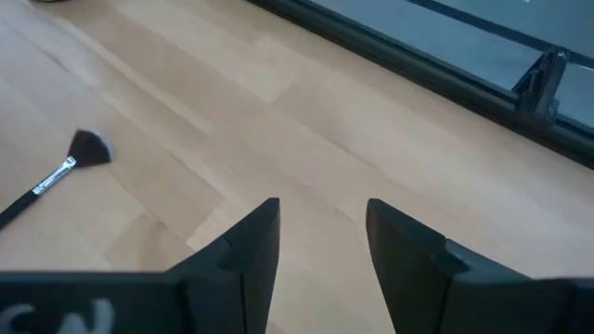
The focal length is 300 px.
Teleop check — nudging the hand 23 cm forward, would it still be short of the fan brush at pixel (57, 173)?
Nope
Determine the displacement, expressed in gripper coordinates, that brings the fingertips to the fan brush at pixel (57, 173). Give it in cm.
The gripper should go 22.4 cm left, 4.3 cm down and 15.3 cm forward.
